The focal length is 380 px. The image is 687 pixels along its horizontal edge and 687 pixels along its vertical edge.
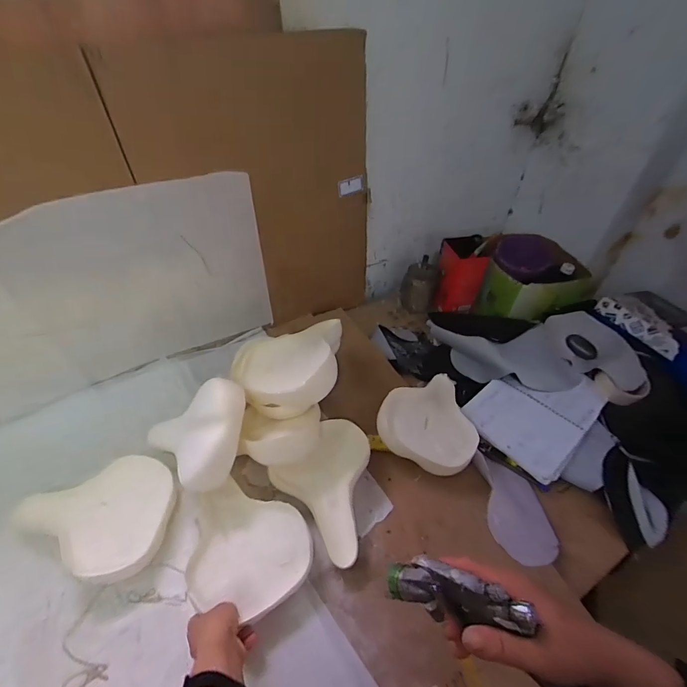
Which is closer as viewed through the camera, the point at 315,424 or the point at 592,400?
the point at 315,424

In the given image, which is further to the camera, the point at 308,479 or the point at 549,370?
the point at 549,370

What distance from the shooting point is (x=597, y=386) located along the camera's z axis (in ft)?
2.766

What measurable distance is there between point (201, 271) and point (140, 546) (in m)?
0.537

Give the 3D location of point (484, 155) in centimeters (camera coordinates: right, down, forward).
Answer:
(40.2, -53.7, 108.5)

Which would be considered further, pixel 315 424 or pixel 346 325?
pixel 346 325

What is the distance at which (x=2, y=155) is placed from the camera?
0.586m

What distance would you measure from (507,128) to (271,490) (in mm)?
1123

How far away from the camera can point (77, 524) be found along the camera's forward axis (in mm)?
609

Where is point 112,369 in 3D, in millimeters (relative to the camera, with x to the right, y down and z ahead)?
(-525, 59, 867)

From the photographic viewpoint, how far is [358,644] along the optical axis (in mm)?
557

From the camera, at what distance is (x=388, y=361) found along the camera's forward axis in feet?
3.103

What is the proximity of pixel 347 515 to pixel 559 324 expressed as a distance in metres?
0.701

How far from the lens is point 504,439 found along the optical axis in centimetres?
77.8

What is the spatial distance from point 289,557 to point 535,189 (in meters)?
1.306

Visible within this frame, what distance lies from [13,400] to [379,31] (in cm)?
120.1

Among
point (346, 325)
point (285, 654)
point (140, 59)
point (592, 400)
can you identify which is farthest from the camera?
point (346, 325)

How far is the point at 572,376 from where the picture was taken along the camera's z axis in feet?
2.824

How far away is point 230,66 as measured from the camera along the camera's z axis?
0.693 meters

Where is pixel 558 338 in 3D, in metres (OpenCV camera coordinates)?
(0.523, -0.013, 0.926)

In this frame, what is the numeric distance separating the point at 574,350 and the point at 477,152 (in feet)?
1.986

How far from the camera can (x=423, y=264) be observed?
111.5cm

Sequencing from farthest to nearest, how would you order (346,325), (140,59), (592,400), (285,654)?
1. (346,325)
2. (592,400)
3. (140,59)
4. (285,654)
